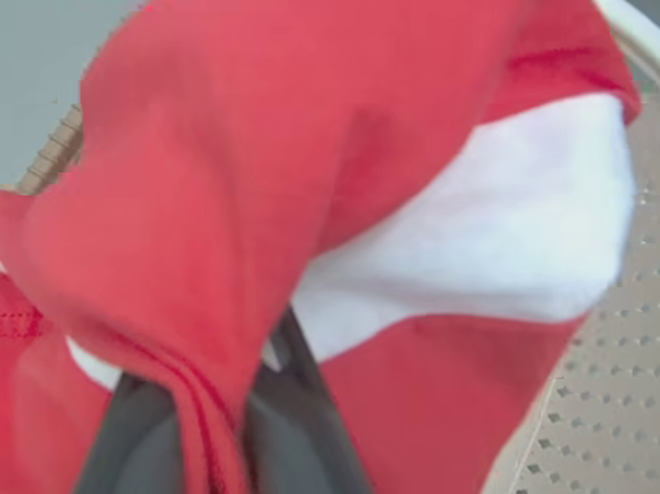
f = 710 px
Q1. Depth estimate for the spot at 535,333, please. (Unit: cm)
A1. 9.5 centimetres

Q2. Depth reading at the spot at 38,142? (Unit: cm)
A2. 39.2 centimetres

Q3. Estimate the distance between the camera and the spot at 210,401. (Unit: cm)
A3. 7.3 centimetres

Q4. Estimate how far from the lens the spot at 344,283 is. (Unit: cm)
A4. 9.2 centimetres

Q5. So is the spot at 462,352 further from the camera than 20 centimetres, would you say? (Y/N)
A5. N

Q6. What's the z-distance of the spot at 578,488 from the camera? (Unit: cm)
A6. 29.1 centimetres

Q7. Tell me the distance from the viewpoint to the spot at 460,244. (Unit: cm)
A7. 9.0 centimetres

